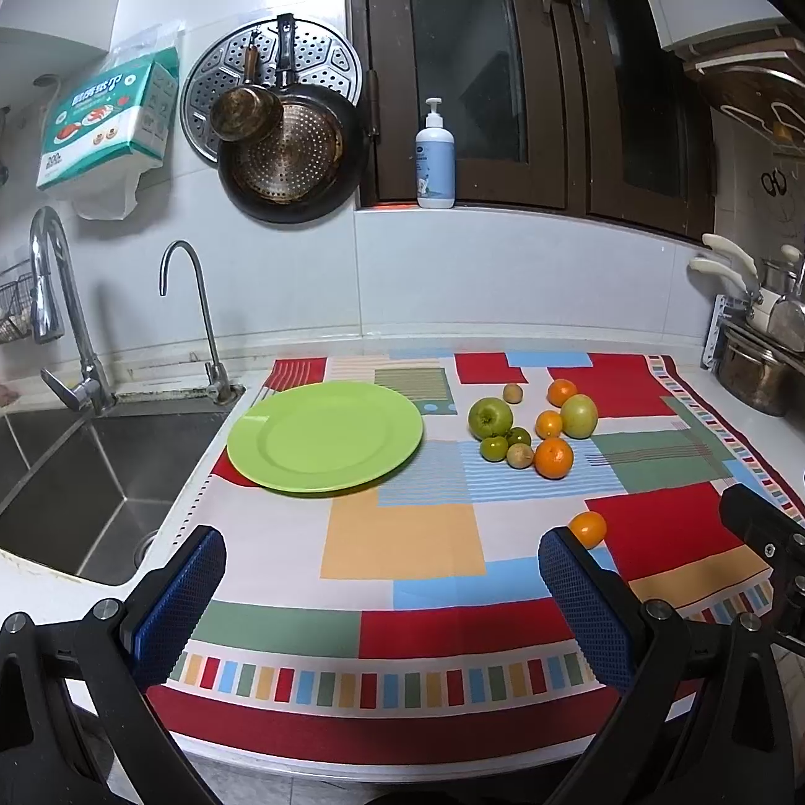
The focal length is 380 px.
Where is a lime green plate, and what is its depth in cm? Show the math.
Location: (319, 437)
Edges: (228, 453), (422, 420)
Apparent span = sqrt((422 - 228)**2 + (453 - 420)**2) = 197 px
Actual span ~ 21.9 cm
Depth = focal length * actual span / apparent span = 380 * 21.9 / 197 = 42.2 cm
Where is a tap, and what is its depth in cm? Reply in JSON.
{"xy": [92, 389], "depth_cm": 53.7}
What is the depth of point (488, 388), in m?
0.535
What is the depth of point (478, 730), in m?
0.165
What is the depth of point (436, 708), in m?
0.181
